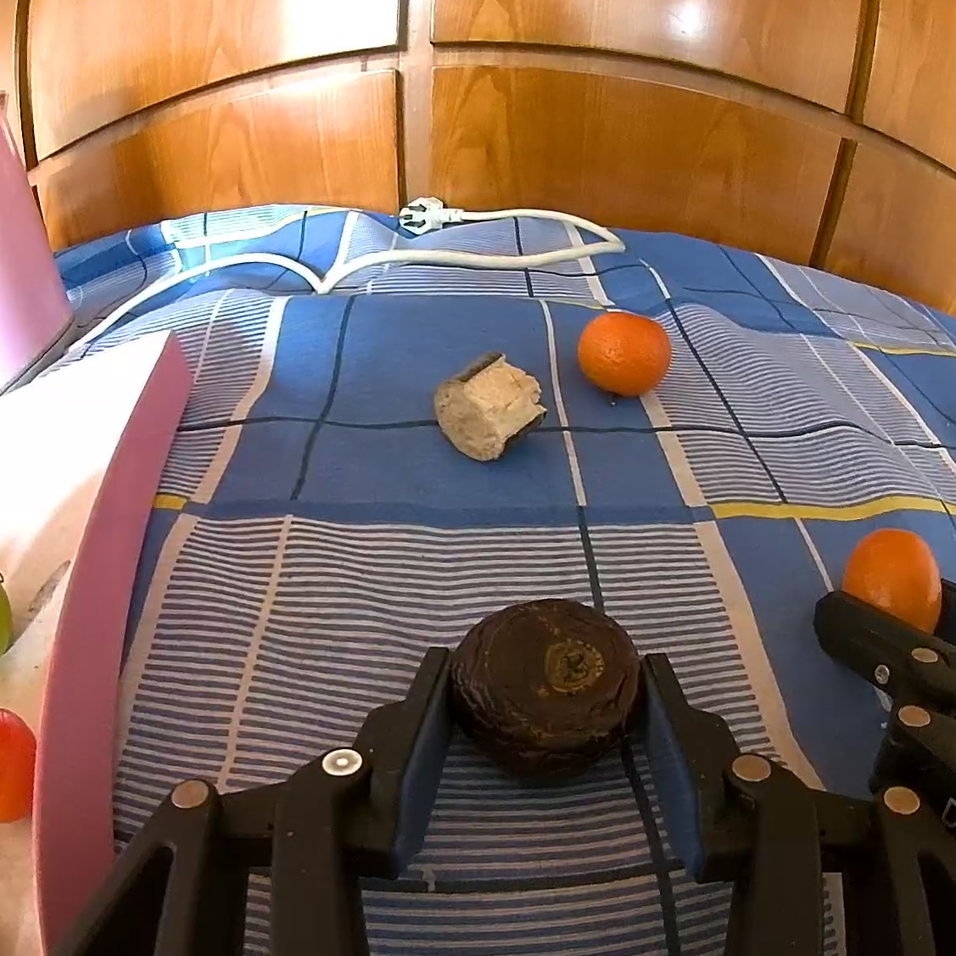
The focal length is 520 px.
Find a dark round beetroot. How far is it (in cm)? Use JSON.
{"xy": [541, 674], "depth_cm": 10.6}
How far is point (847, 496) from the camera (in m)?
0.186
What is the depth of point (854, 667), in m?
0.121
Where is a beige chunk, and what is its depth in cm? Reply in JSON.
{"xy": [489, 403], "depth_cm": 16.8}
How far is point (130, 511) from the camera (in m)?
0.125
